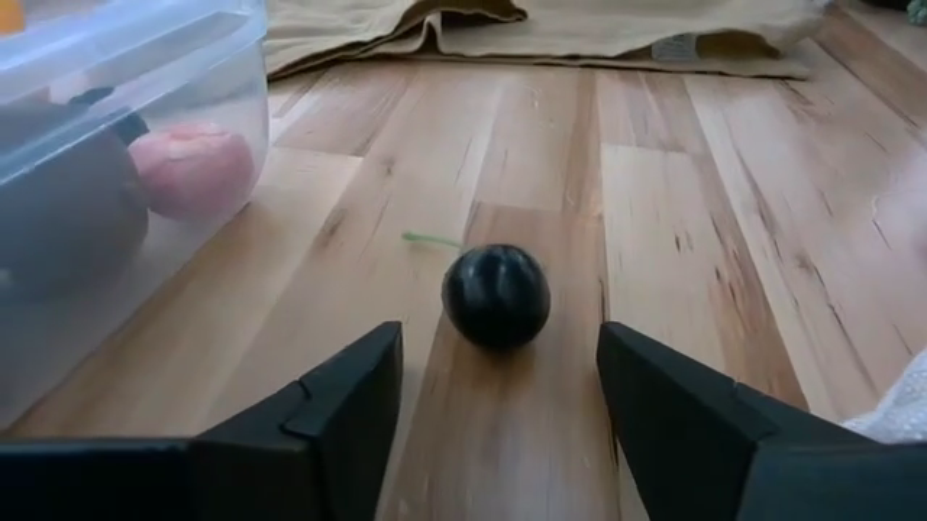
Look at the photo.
Q: What horizontal-and-vertical displacement aligns the gripper with the thin green stem seen at (435,239), in centimeters? Use signs: + is right and up.
A: -2.0, 1.4
Q: how much further forward from the gripper tips to the thin green stem seen at (435,239)
Report lengths in centimeters.
A: 3.9
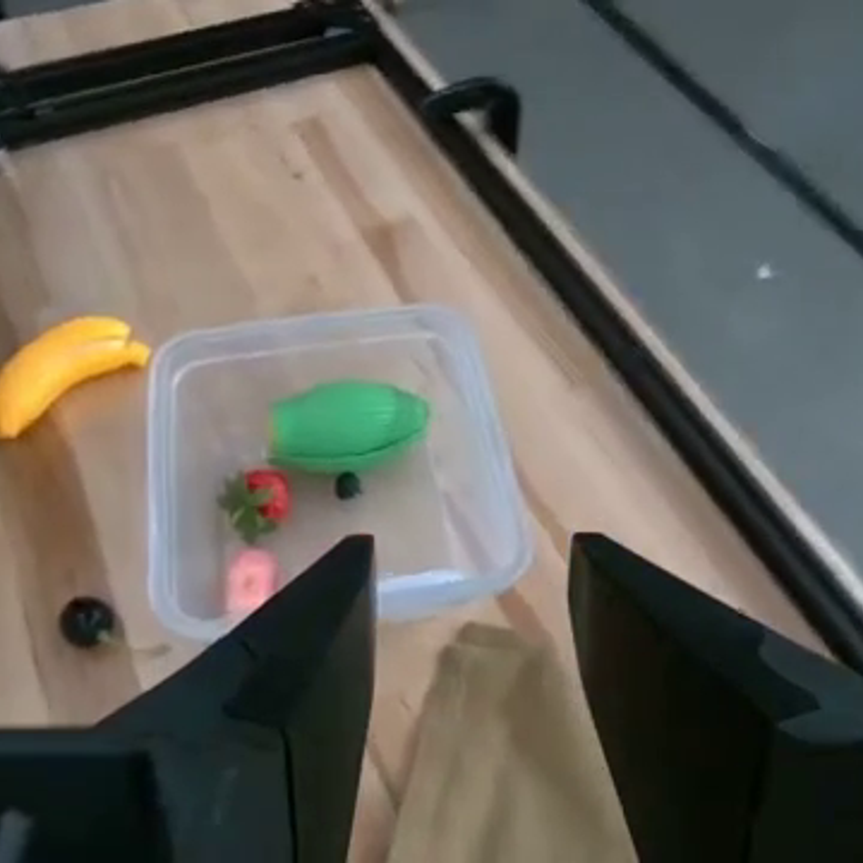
Q: What horizontal-and-vertical displacement aligns the gripper with the dark berry seen at (87,622), in centimeters? Positive means right and up.
A: -16.7, -16.3
Q: how much further forward from the gripper tips to the dark berry seen at (87,622)
Report lengths in centimeters.
A: 22.3
